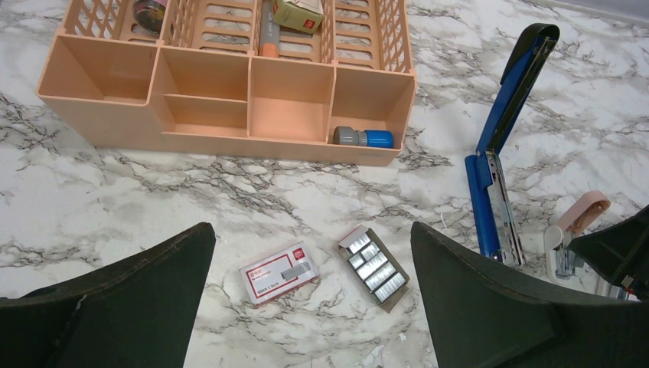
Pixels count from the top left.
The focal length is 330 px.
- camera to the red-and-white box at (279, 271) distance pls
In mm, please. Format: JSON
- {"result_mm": 316}
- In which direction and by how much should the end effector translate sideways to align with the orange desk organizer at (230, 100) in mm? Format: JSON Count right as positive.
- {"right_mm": -85}
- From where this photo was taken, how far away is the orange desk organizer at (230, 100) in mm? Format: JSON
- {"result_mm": 320}
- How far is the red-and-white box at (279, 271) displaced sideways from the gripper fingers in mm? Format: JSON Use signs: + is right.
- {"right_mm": -38}
